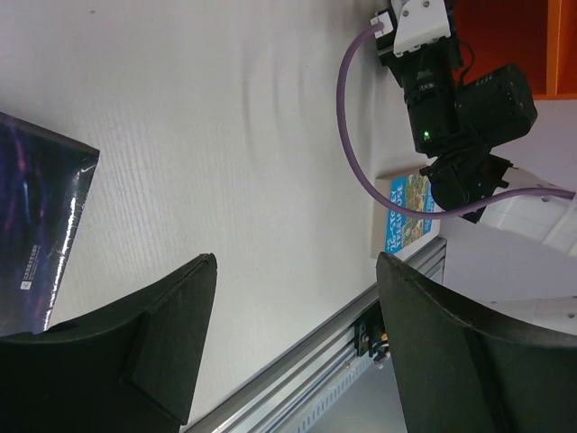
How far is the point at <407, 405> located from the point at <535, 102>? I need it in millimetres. Roughly 745 millimetres.
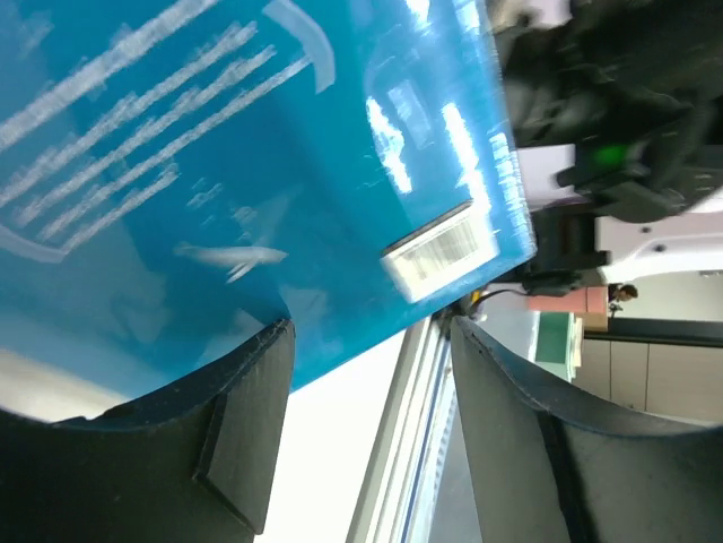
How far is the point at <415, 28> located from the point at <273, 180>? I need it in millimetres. Roughly 53 millimetres.
